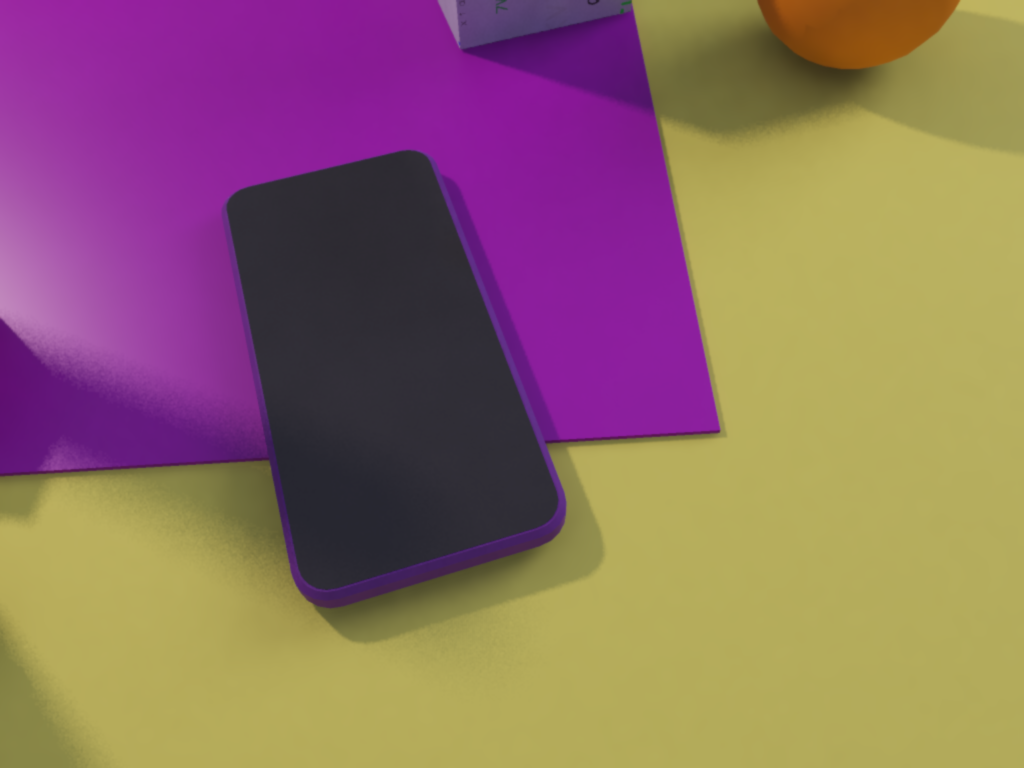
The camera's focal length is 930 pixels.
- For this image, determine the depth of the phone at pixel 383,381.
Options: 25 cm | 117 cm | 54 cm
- 25 cm
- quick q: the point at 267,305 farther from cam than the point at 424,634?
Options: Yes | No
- Yes
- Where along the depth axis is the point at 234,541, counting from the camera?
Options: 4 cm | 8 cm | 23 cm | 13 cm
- 23 cm
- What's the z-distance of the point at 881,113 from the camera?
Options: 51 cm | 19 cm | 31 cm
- 31 cm
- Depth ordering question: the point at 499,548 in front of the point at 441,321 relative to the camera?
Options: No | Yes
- Yes
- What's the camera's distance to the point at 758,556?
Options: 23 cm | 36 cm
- 23 cm
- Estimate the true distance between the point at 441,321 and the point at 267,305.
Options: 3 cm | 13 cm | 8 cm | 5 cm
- 5 cm
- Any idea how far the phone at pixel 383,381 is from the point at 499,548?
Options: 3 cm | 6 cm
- 6 cm
